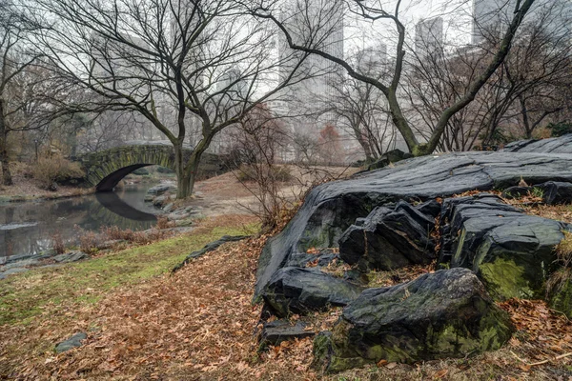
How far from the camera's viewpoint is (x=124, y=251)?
902 centimetres

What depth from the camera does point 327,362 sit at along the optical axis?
235 cm

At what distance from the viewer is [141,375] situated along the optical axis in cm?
309

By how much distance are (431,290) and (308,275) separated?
1.41 meters

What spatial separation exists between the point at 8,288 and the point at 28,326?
2071 mm

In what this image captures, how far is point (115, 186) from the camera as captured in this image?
1204 inches

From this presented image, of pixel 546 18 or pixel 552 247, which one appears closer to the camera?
pixel 552 247

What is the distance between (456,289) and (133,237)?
1020cm

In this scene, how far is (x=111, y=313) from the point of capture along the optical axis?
15.8 feet

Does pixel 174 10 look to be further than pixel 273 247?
Yes

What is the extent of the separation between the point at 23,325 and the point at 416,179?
218 inches

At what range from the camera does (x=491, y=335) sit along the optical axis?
6.68 feet

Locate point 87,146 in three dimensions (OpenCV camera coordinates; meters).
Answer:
(-20.43, -4.56, 37.56)

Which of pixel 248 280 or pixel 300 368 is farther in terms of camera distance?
pixel 248 280

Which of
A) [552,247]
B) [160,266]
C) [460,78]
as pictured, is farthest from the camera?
[460,78]

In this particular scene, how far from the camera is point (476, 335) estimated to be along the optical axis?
2051 mm

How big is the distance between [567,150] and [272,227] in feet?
18.8

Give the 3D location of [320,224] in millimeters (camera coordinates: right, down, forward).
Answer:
(458, 446, 4812)

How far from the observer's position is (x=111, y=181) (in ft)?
89.0

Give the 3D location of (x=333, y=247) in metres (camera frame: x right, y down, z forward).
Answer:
(0.58, 0.69, 4.48)

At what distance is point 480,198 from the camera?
3666 mm

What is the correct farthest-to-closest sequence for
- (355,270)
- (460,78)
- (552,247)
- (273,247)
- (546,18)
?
(460,78) > (546,18) > (273,247) > (355,270) > (552,247)

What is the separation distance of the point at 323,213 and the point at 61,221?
1471cm
